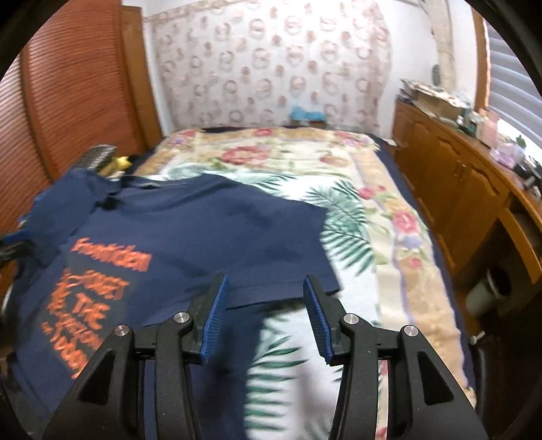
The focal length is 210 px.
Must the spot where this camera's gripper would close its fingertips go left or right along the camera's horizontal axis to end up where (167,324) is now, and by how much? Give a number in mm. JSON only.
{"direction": "left", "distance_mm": 40}

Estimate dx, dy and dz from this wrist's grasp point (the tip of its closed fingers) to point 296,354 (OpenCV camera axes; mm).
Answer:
(23, 67, 14)

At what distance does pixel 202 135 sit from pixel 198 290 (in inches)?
53.38

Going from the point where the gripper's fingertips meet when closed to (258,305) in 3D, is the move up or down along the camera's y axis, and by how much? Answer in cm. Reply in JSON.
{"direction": "down", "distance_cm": 3.5}

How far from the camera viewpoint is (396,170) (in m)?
0.890

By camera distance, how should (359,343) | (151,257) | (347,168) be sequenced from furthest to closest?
(347,168), (151,257), (359,343)

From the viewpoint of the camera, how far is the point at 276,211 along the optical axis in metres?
0.256

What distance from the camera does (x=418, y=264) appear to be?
46.9cm

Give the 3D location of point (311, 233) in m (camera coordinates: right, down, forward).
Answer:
(0.052, 0.010, 0.229)

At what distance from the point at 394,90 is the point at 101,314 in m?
2.332

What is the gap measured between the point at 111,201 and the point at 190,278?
0.258m

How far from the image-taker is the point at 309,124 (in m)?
1.633

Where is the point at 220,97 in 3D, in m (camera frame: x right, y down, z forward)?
(-0.444, -1.260, 1.764)

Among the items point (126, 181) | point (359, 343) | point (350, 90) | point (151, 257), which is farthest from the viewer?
point (350, 90)

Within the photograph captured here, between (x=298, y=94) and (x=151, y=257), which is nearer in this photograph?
(x=151, y=257)

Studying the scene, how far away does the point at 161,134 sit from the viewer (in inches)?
78.29

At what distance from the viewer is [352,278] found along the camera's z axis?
0.189 meters

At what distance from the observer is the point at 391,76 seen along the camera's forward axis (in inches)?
51.30

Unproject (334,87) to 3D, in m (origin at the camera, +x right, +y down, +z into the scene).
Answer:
(0.624, -1.251, 1.526)

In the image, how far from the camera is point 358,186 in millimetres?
774

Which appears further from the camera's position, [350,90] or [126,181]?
[350,90]

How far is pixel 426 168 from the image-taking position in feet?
3.743

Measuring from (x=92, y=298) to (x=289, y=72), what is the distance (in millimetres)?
2045

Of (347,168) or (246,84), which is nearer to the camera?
(347,168)

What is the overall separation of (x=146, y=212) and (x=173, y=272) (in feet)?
0.479

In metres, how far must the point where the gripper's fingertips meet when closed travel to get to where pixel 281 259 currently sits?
0.084

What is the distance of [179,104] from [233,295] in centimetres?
232.0
